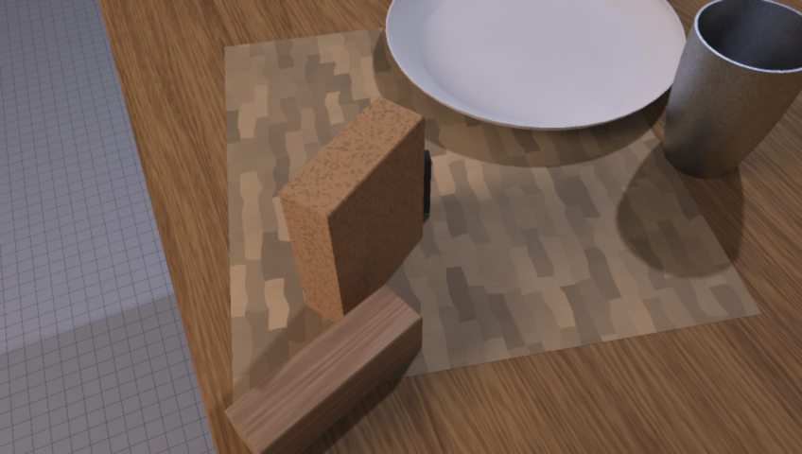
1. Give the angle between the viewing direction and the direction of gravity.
38 degrees
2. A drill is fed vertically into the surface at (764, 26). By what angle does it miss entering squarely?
88 degrees
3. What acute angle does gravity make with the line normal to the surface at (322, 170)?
0 degrees
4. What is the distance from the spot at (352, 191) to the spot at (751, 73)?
23.4 centimeters
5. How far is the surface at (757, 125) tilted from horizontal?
85 degrees
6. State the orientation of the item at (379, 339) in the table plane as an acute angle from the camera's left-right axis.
43 degrees
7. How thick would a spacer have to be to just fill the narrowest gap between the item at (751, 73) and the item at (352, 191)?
17.3 centimeters
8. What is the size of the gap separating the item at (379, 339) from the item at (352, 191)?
0.9 centimeters
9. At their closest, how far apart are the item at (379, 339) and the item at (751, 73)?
21.5 centimeters
